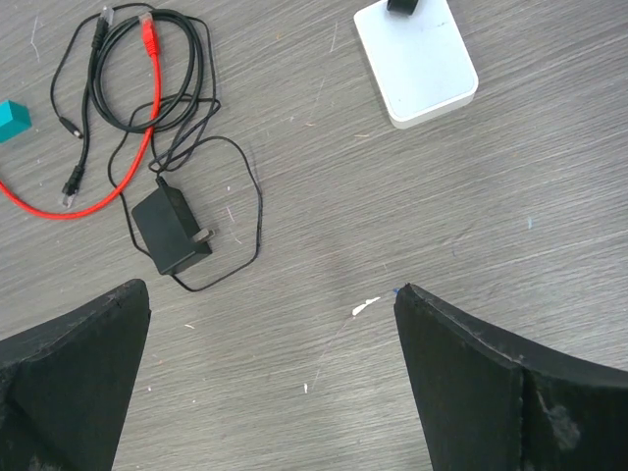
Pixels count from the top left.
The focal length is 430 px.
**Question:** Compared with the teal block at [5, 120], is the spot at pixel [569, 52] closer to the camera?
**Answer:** Yes.

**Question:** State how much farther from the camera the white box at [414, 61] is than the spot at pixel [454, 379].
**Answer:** 9.5 inches.

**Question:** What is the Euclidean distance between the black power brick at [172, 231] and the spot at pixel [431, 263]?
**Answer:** 8.9 inches.

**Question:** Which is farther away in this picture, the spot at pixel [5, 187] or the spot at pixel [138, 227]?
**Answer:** The spot at pixel [5, 187].

